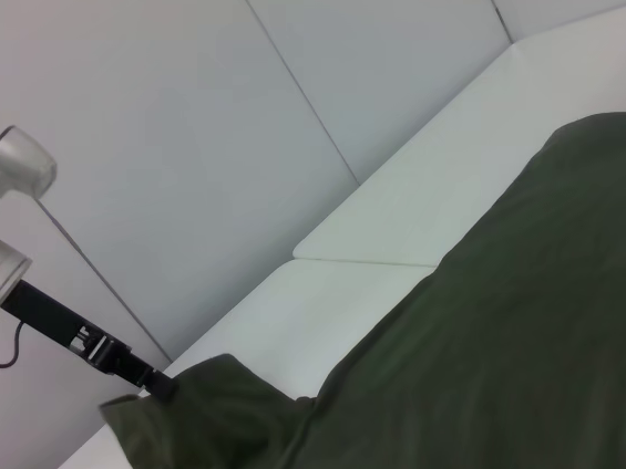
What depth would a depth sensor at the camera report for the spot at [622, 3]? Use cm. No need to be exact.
97 cm.

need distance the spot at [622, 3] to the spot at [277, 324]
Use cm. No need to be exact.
68 cm.

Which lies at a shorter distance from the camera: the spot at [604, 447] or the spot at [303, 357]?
The spot at [604, 447].

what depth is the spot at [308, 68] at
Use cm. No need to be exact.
96 cm.

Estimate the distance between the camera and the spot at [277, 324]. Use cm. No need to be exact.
77 cm.

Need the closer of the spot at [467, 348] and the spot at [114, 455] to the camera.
The spot at [467, 348].

